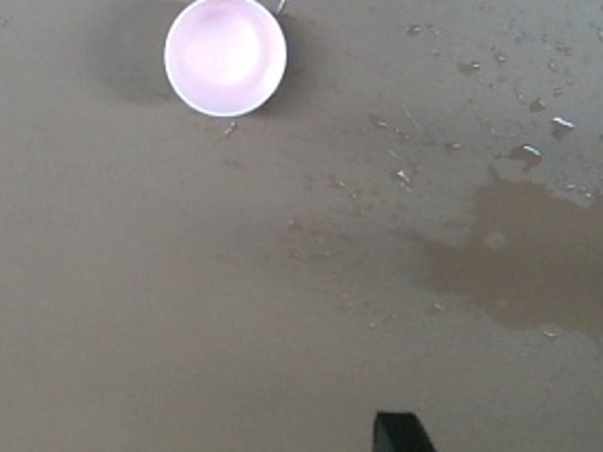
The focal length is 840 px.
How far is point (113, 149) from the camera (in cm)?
62.2
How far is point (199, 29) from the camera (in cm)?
56.4
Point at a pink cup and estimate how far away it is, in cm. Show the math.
Position in the image: (225, 46)
Edge pixels: (164, 55), (285, 55)
Apparent size = 285 − 164 = 121 px
Physical size ≈ 7.9 cm
Depth = focal length × physical size / apparent size = 840 × 7.9 / 121 = 54.8 cm
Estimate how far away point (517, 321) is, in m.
0.64
